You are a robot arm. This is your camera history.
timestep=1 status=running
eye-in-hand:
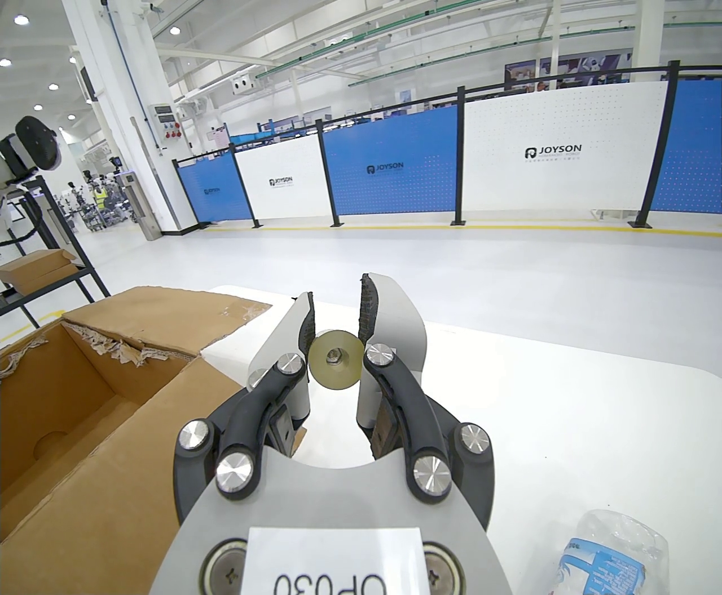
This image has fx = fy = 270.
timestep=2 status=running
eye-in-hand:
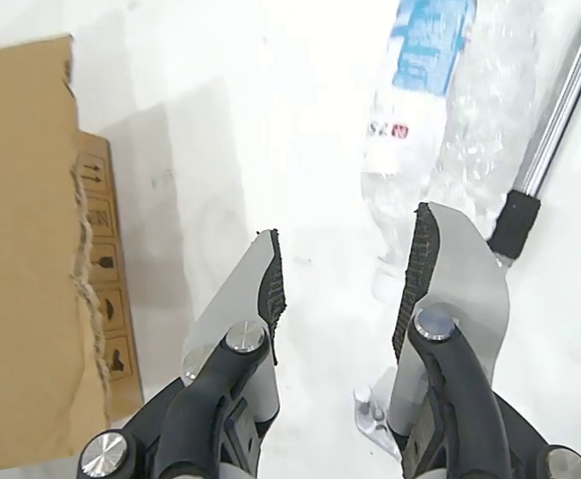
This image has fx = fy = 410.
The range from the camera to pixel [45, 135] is 24.2 cm.
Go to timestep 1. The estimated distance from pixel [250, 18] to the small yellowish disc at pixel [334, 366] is 589.1 cm.
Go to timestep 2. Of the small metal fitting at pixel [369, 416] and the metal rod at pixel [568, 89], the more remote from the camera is the small metal fitting.
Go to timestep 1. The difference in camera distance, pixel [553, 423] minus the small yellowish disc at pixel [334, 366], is 17.3 cm.
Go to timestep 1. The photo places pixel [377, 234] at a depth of 280.7 cm.
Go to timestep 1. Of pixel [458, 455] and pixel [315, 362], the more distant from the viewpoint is pixel [315, 362].
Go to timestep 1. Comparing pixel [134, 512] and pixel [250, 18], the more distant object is pixel [250, 18].
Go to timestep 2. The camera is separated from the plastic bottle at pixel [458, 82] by 18.0 cm.
